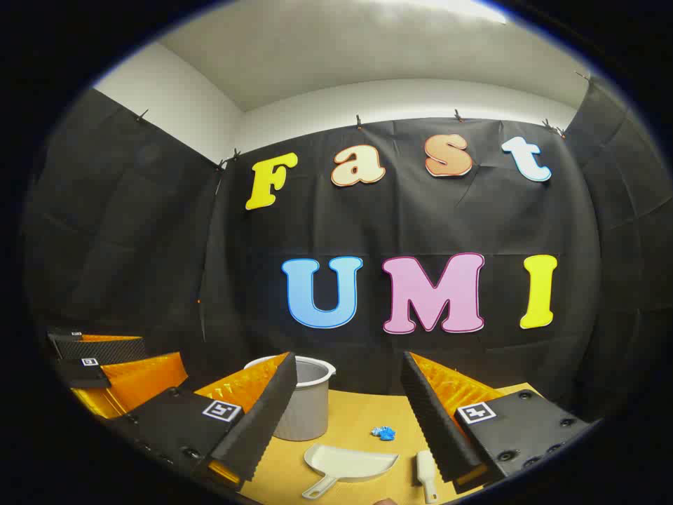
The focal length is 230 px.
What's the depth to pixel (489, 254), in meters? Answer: 0.705 meters
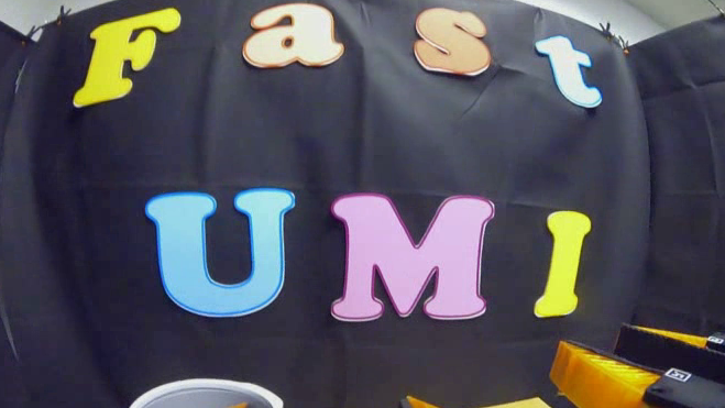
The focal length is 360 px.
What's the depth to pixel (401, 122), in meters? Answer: 0.624 meters
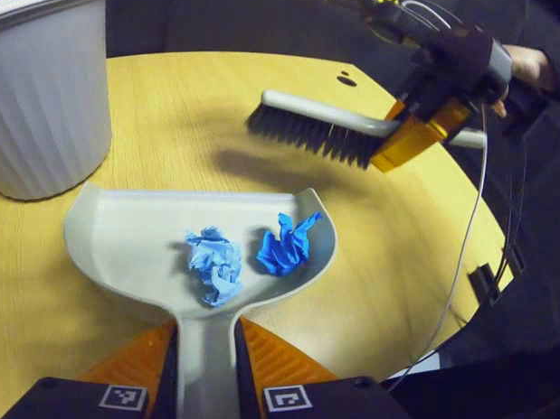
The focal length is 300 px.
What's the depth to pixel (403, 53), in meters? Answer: 0.811 meters
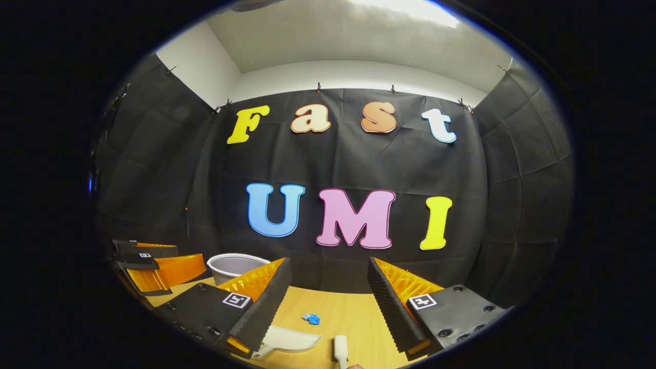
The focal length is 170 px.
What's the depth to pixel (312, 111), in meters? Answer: 0.941 meters
